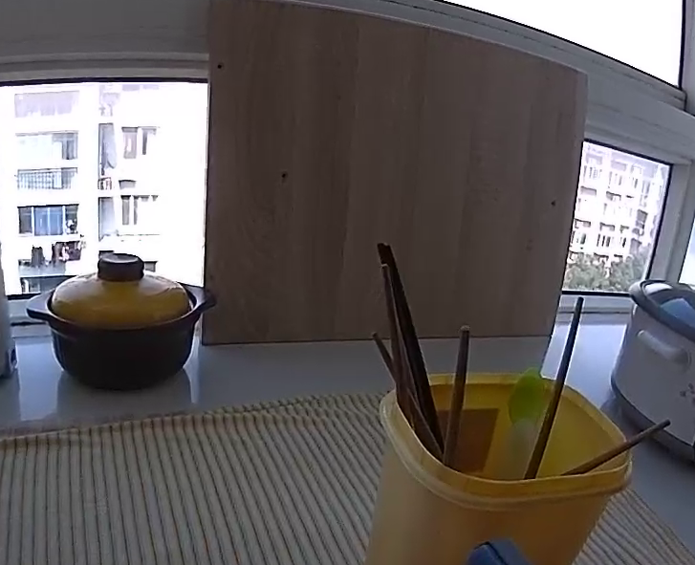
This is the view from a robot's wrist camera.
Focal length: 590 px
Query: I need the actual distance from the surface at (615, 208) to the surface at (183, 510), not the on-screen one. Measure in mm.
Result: 989
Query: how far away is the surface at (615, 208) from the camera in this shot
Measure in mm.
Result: 1072
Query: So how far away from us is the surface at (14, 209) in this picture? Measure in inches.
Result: 25.7
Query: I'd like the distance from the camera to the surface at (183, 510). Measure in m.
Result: 0.401
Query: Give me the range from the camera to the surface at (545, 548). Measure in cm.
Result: 29.2
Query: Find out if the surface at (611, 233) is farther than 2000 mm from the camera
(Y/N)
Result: N.
